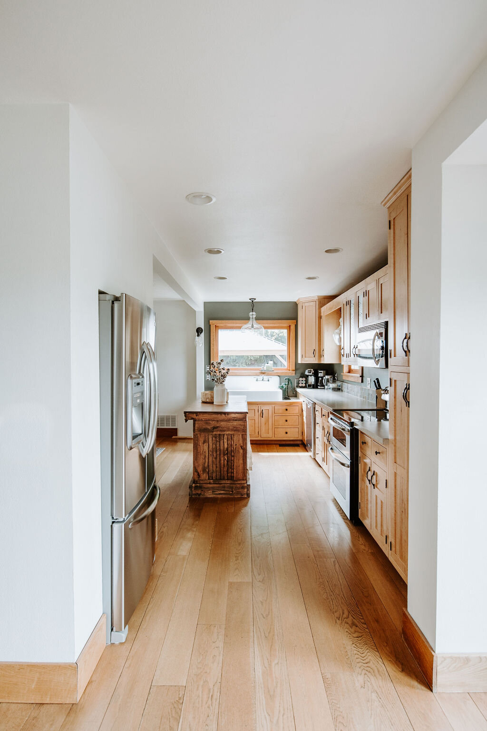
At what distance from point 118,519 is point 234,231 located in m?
2.29

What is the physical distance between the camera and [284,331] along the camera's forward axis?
296 inches

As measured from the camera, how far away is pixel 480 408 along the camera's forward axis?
179cm

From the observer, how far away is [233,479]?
4.43 m

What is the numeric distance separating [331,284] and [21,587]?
4.87 m

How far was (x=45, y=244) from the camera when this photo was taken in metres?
1.72

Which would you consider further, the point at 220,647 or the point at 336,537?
the point at 336,537

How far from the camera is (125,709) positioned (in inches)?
66.7

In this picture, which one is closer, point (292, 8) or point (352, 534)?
point (292, 8)

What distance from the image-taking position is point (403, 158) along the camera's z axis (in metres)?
2.15

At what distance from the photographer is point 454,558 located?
1.80m

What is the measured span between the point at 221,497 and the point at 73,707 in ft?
8.89

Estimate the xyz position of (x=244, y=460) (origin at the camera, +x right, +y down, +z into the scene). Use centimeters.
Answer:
(1, 101, 441)

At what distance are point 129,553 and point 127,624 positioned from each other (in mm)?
383

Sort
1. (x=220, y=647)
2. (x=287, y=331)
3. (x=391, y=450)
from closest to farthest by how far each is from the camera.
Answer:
(x=220, y=647), (x=391, y=450), (x=287, y=331)

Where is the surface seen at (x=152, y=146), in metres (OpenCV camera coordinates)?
(-0.44, -1.07, 2.03)

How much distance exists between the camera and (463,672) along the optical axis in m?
1.80

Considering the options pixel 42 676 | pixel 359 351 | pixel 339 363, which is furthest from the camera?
pixel 339 363

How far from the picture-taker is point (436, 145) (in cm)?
181

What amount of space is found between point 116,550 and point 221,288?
4.55m

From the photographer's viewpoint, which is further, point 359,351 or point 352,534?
point 359,351

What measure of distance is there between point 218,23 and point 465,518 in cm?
208

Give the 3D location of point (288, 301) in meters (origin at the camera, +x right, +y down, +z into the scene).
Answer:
(0.81, -1.14, 7.38)
